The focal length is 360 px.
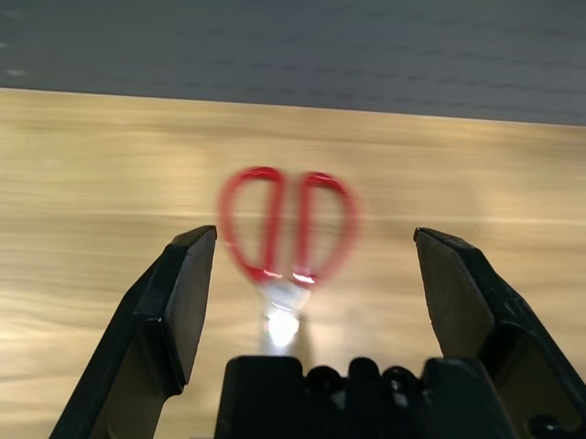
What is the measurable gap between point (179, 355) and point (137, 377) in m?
0.012

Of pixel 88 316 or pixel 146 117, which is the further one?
pixel 146 117

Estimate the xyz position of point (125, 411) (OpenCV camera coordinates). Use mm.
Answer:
(-31, 36, 69)

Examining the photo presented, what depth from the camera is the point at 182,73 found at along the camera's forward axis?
0.262 metres

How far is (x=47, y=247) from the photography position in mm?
229

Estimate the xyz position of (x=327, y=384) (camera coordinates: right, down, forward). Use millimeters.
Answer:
(6, 28, 62)

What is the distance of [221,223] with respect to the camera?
0.250 metres

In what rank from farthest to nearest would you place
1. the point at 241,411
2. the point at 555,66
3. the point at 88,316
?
the point at 555,66, the point at 88,316, the point at 241,411

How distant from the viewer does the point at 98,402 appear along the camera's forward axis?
0.060 meters

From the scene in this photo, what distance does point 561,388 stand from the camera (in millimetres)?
64

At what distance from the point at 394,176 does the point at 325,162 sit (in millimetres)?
56

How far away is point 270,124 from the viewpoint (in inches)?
11.39

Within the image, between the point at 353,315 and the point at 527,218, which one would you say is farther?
the point at 527,218

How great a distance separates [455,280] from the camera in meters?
0.096

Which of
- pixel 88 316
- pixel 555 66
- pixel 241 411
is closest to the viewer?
pixel 241 411

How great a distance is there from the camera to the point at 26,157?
9.91 inches

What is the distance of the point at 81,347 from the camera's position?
0.208 meters

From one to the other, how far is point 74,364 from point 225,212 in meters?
0.126

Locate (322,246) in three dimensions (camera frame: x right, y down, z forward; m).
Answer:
(0.022, 0.018, 0.254)

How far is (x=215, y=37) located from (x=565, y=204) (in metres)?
0.297

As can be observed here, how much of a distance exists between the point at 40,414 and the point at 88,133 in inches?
7.24

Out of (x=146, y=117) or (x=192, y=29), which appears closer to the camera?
(x=192, y=29)

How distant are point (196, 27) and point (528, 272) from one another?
0.286m
